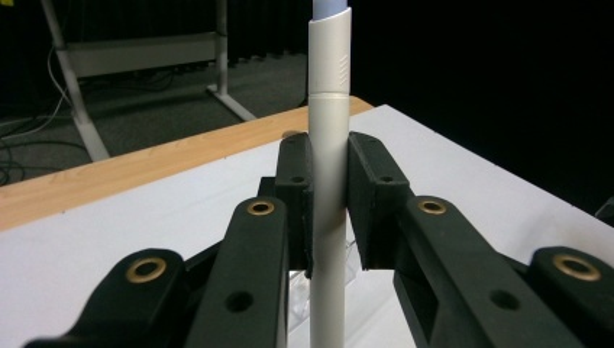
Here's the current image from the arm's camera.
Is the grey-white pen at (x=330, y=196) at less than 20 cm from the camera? yes
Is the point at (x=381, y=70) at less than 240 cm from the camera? yes
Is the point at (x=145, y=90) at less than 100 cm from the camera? no
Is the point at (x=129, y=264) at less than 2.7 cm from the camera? no
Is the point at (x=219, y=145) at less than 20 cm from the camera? no
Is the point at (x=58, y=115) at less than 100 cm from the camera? no
